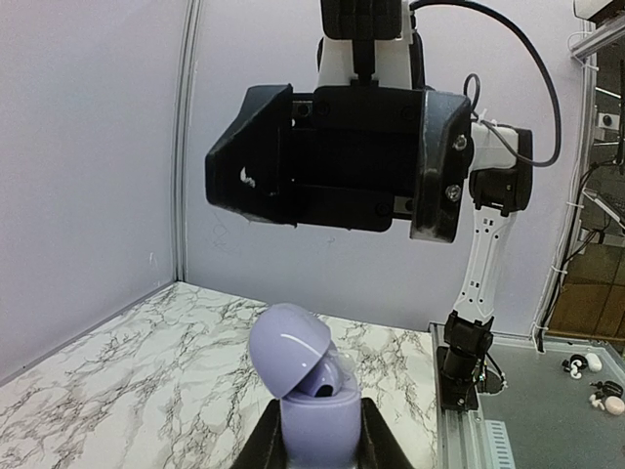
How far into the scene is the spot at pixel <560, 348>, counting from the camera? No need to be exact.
66 centimetres or so.
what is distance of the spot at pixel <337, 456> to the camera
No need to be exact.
The spot at pixel <337, 456> sits about 7 centimetres away.
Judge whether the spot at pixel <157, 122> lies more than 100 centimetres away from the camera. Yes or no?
No
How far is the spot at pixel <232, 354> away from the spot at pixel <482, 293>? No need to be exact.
Best guess: 47 centimetres.
